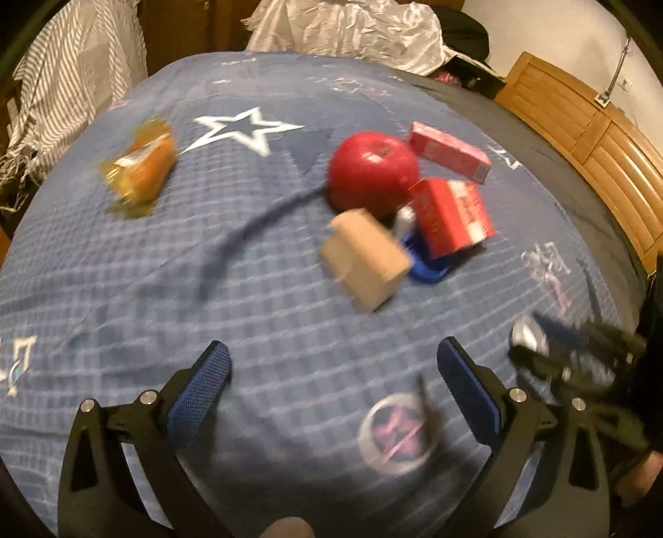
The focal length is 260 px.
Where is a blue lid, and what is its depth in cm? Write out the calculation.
Location: (427, 270)
Endpoints: (402, 245), (444, 275)
Apparent span = √((444 − 402)² + (275 − 245)²) = 52 px
Physical span ≈ 3.7 cm
Distance from the camera = focal length × physical span / apparent span = 260 × 3.7 / 52 = 18.5 cm
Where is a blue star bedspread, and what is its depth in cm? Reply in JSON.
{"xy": [178, 271], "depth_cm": 13.3}
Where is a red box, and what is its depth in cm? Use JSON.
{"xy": [429, 142], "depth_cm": 30.0}
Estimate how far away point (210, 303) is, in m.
0.13
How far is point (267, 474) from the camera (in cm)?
8.4
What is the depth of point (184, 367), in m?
0.10
